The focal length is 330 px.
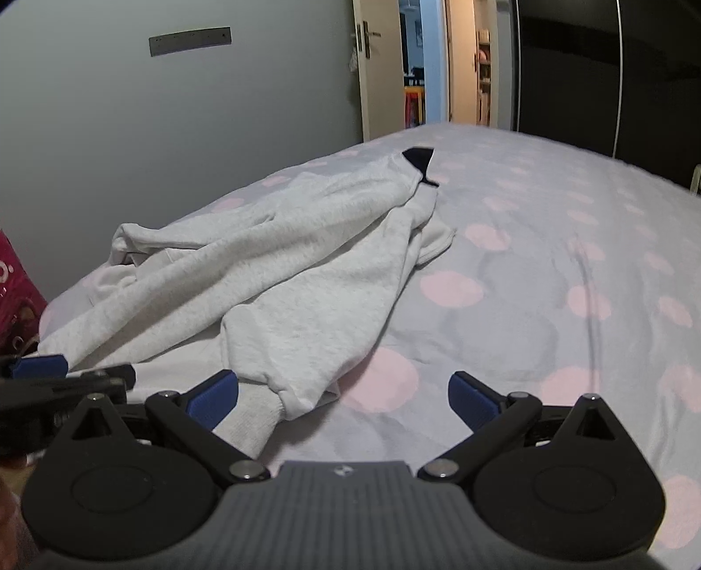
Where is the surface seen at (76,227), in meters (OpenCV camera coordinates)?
(-0.974, -0.216, 0.862)

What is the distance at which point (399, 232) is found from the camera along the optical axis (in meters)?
0.371

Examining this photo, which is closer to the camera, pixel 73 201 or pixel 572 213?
pixel 572 213

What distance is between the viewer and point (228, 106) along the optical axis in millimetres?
1157

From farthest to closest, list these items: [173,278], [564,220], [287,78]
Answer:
[287,78], [564,220], [173,278]

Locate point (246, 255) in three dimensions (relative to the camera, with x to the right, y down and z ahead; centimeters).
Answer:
(-10.6, -3.1, 32.8)

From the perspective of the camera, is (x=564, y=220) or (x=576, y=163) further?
(x=576, y=163)

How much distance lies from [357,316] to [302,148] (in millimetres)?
1459

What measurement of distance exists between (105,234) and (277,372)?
3.841ft

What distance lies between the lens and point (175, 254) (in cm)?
38.3

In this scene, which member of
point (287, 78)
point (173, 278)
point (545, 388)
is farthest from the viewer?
point (287, 78)

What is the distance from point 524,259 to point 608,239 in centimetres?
21.8

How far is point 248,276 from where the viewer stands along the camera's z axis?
0.320 metres

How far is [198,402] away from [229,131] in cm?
138.9

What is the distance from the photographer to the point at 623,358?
23.1 cm

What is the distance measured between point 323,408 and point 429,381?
0.083 meters

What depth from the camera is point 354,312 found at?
0.964 ft

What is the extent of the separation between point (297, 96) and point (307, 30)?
36.4cm

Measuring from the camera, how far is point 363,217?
14.75 inches

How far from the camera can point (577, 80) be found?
1.325 meters

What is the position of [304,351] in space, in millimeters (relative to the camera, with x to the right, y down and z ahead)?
(-35, 51, 247)

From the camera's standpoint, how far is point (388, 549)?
0.036 metres

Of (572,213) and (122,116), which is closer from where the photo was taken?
(572,213)
